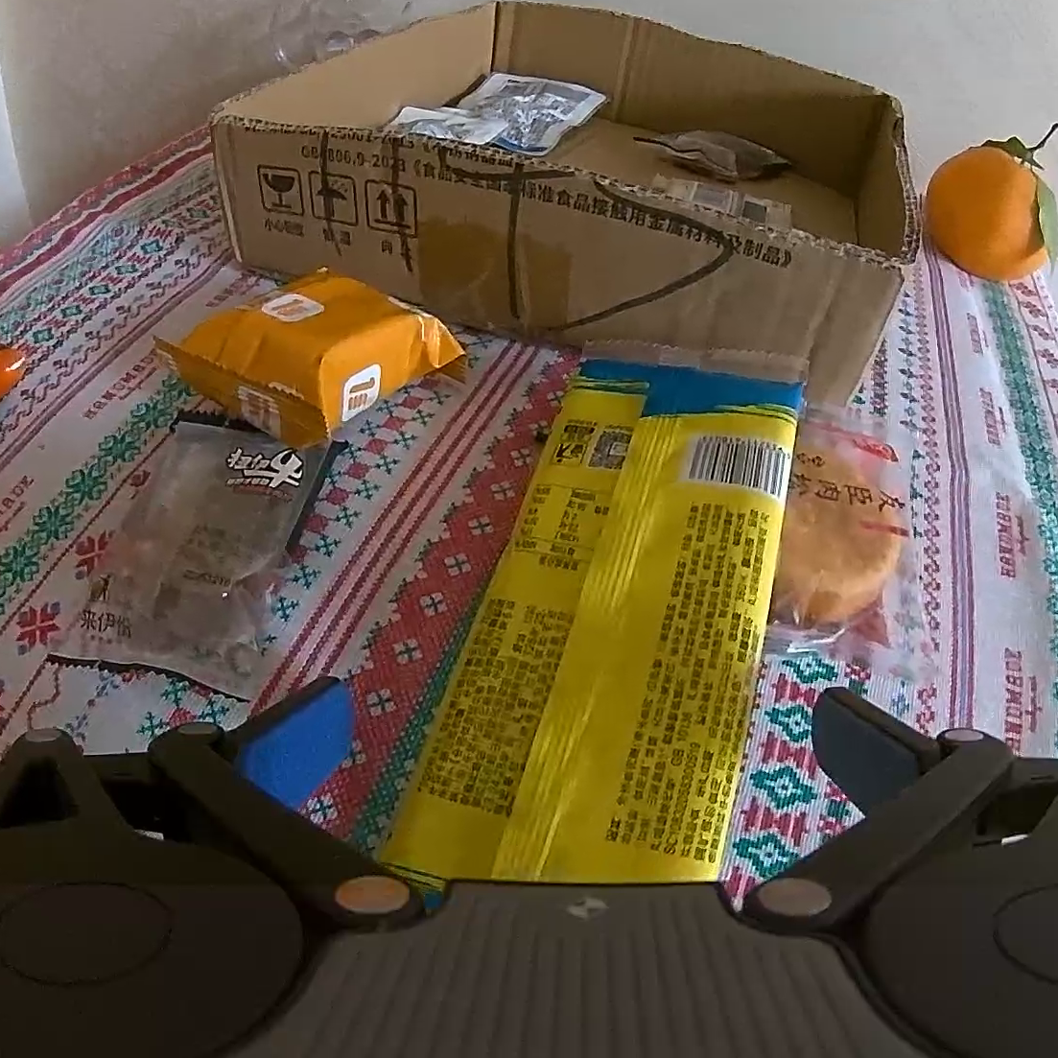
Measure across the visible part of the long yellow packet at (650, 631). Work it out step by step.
Physical size ≈ 4.0 cm
Edge pixels: (576, 615), (758, 656)
Size in pixels = √((758 − 576)² + (656 − 615)²) = 187 px
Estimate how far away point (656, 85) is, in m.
0.370
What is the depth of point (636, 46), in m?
0.356
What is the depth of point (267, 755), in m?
0.095
